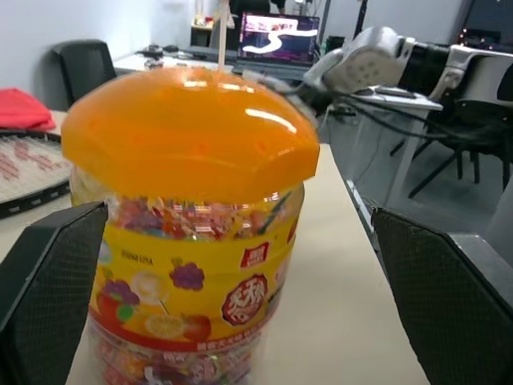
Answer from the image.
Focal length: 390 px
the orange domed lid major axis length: 11.8 centimetres
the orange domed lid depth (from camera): 15.9 centimetres
